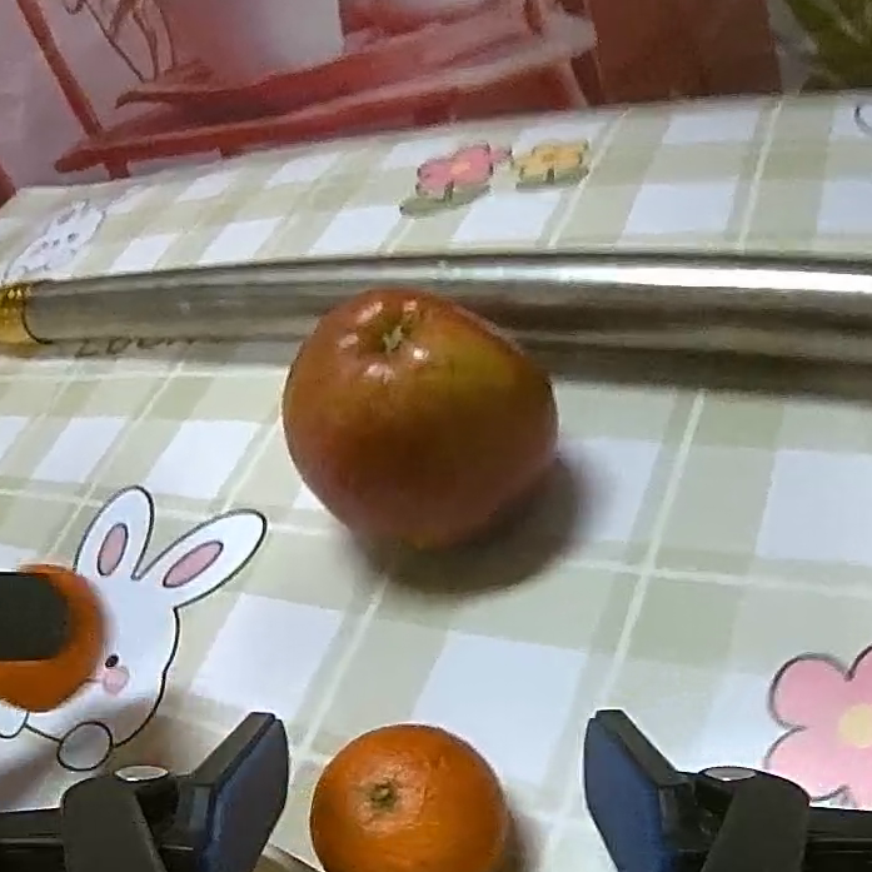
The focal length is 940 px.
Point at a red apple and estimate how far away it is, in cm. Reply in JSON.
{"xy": [417, 419], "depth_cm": 20.0}
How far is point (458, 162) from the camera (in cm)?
37.2
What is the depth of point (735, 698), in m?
0.180
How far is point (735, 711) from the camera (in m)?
0.178
